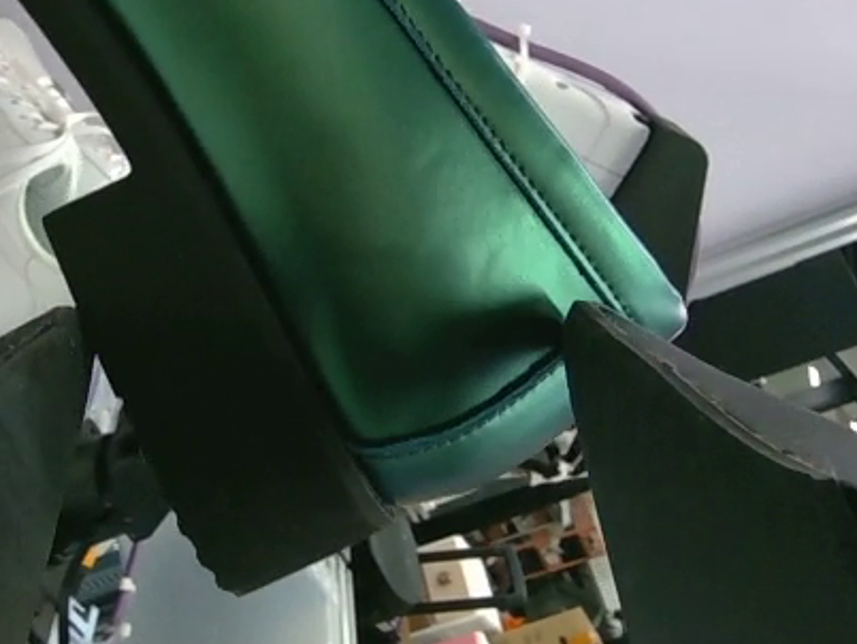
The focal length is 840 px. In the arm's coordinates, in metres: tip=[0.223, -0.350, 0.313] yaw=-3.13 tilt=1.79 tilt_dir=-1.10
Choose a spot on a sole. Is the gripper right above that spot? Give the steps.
Sole: at (267, 487)
Where the gripper would land: (323, 323)
Offset right in the image ≈ 0.021 m (measured parallel to the ground, though from here the point appears left of the landing spot)
Offset up in the image ≈ -0.010 m
Image right, in the arm's axes = (cos(yaw), sin(yaw)) = (cos(-3.13), sin(-3.13)) = (-1.000, -0.012)
Image up, in the arm's axes = (-sin(yaw), cos(yaw)) = (0.012, -1.000)
Move = offset right · image right + offset up · image up = 0.021 · (-1.000, -0.012) + (-0.010) · (0.012, -1.000) = (-0.021, 0.010) m
Goal = tip + move = (0.223, -0.350) + (-0.021, 0.010) = (0.202, -0.340) m
Distance to move = √((-0.021)² + 0.010²) = 0.023 m
Lined up (within 0.02 m)? 0.023 ≥ 0.02, so no
